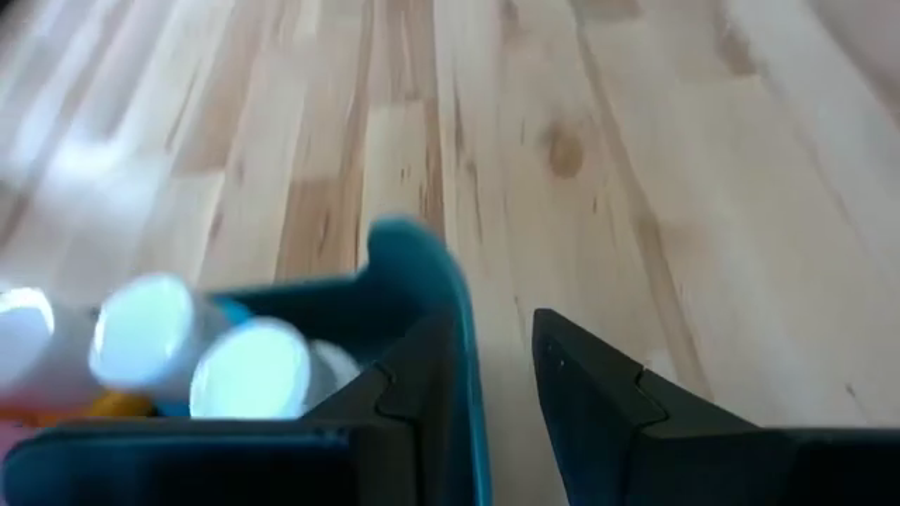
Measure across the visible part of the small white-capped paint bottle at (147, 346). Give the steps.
Real size ≈ 2.6 cm
Endpoints: (123, 389), (184, 284)
Apparent size = √((184 − 123)² + (389 − 284)²) = 121 px
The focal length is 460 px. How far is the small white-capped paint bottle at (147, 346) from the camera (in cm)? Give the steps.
Distance from the camera = focal length × real size ÷ apparent size = 460 × 2.6 ÷ 121 = 9.9 cm
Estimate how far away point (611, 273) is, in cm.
20.2
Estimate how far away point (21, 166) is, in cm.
30.8
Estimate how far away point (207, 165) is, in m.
0.279
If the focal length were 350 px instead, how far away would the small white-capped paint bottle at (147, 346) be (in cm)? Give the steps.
Distance from the camera = focal length × real size ÷ apparent size = 350 × 2.6 ÷ 121 = 7.5 cm
